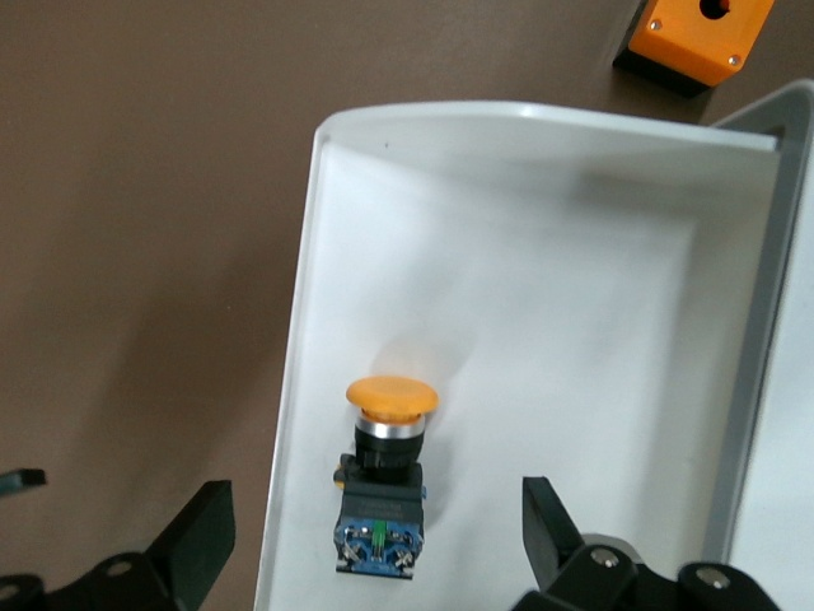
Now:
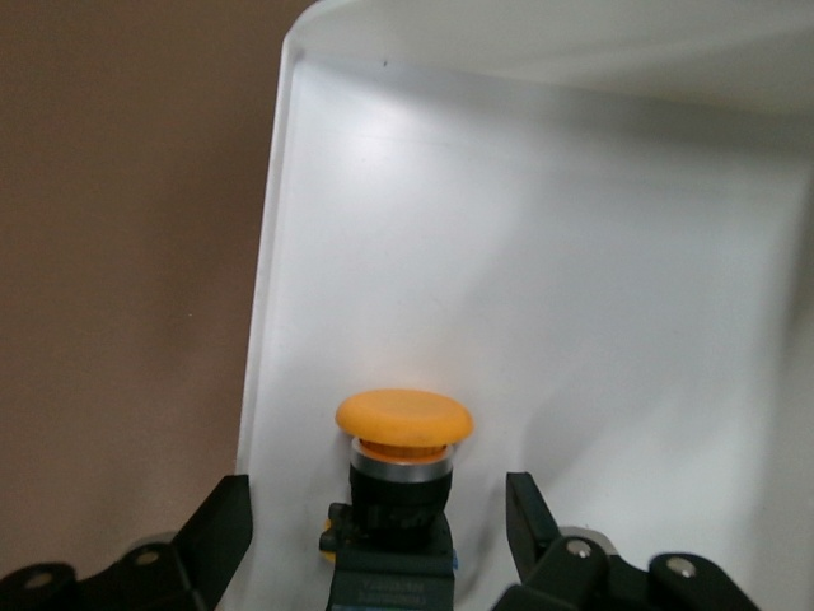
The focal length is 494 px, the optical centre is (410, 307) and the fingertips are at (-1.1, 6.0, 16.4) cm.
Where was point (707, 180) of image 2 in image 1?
[620, 232]
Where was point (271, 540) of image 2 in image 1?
[301, 476]
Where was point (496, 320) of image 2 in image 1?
[461, 329]
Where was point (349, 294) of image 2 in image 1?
[357, 309]
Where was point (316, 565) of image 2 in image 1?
[331, 494]
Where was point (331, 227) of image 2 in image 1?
[346, 261]
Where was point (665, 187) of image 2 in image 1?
[589, 237]
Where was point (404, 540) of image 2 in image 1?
[389, 476]
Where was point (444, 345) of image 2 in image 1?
[423, 346]
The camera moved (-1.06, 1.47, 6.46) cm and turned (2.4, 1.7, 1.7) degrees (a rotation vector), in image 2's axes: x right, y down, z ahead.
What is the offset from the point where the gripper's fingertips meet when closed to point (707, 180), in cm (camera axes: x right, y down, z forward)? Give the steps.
Same point in image 1: (620, 232)
Lens distortion: small
Corrected for the turn = (620, 232) rotated by (-2.4, -1.7, -1.7) degrees = (600, 248)
Shift in x = 600 - 707 = -107 px
Pixels from centre = 600 - 410 = 190 px
Depth = (focal length * move right - pixels from centre * move ahead) / shift = (494 * (-1.06) - 190 * 6.46) / (-107) = (-523.64 - 1227.4) / (-107) = -1751.04 / (-107) = 16.4 cm
Right of the camera ≈ 10.0 cm
Down from the camera ≈ -4.3 cm
Offset = (right, down, depth) - fingertips = (10.0, -4.3, 16.4) - (-1.1, 6.0, 16.4) = (11.1, -10.3, 0.0) cm
Between the fingers? no
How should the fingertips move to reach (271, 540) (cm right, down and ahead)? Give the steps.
Same point in image 1: (301, 476)
Lens distortion: small
Corrected for the turn = (301, 476) rotated by (-2.4, -1.7, -1.7) degrees = (289, 504)
Shift in y = 504 - 540 = -36 px
Pixels from centre = 504 - 307 = 197 px
Depth = (focal length * move down - pixels from centre * move ahead) / shift = (494 * 1.47 - 197 * 6.46) / (-36) = (726.18 - 1272.62) / (-36) = -546.44 / (-36) = 15.2 cm
Right of the camera = (x - centre x) * depth / focal length = (271 - 410) * 15.2 / 494 = -4.3 cm
Down from the camera = (y - centre y) * depth / focal length = (540 - 307) * 15.2 / 494 = 7.2 cm
Offset = (right, down, depth) - fingertips = (-4.3, 7.2, 15.2) - (-1.1, 6.0, 16.4) = (-3.2, 1.2, -1.2) cm
Between the fingers? maybe
